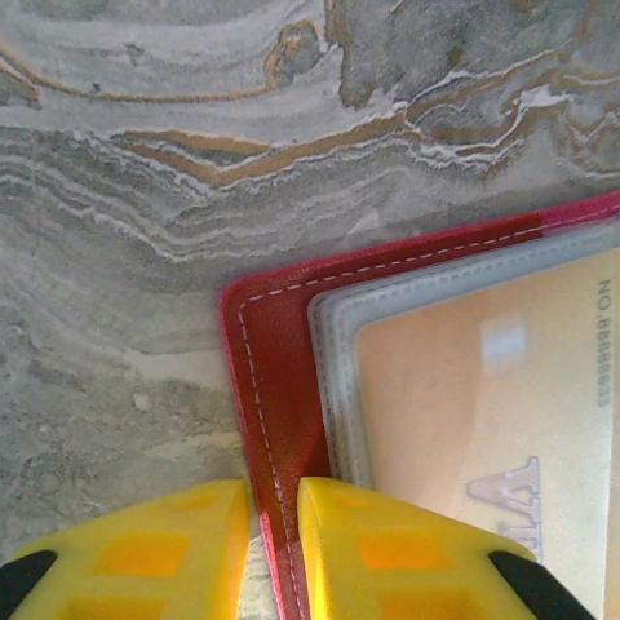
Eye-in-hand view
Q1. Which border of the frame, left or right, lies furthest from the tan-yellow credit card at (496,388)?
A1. left

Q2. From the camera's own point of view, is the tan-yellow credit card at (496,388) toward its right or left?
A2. right

